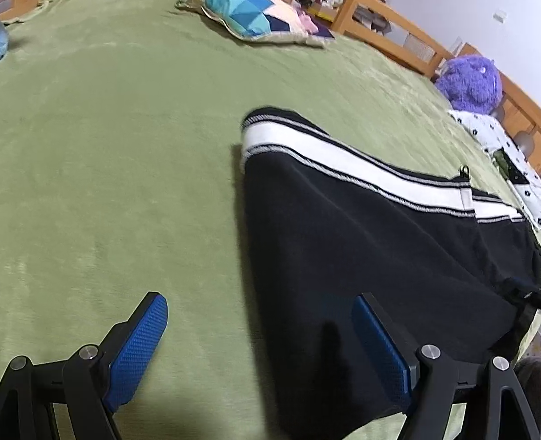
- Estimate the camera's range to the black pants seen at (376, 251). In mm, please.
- Around 195 millimeters.
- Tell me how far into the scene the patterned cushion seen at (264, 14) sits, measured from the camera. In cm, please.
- Around 48.1 centimeters.
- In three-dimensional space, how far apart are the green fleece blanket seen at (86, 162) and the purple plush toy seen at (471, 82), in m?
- Around 1.573 meters.
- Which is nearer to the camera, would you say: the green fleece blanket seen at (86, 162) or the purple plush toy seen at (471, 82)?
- The green fleece blanket.
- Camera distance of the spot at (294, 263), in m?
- Around 0.164 meters.
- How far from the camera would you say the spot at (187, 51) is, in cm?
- Around 38.7 centimeters.
